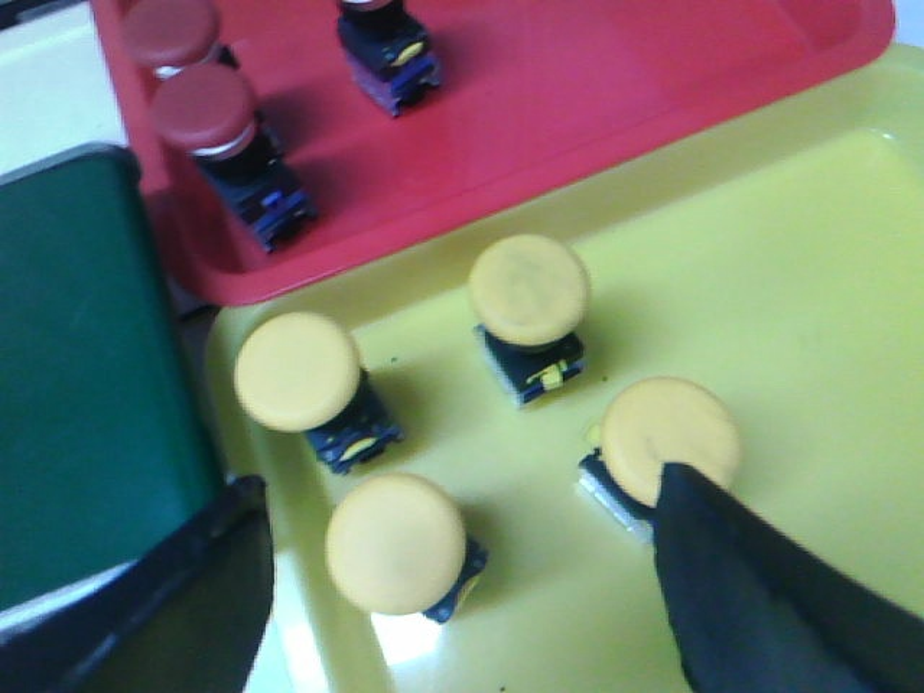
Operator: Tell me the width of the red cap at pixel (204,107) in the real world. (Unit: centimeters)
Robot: 3.7 centimeters, roughly.
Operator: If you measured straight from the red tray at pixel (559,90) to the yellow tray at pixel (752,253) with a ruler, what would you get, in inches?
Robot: About 4.7 inches apart.
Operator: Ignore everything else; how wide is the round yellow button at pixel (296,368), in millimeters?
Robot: The round yellow button at pixel (296,368): about 37 millimeters.
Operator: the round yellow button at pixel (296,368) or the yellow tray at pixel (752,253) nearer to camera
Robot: Pretty sure it's the round yellow button.
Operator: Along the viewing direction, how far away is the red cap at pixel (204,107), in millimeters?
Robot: Somewhere near 255 millimeters.
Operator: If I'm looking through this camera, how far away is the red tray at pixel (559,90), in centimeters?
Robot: The depth is 34.0 centimeters.
